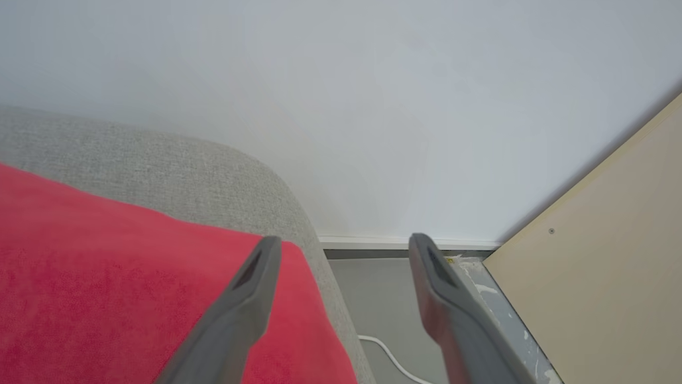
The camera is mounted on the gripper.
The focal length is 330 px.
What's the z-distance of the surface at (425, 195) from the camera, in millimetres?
572 millimetres
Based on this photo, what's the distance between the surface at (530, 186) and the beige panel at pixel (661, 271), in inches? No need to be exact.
11 inches
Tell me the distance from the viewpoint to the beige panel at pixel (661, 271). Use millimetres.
548 millimetres
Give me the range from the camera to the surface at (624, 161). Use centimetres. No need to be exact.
65 centimetres
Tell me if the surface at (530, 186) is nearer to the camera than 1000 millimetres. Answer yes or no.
yes
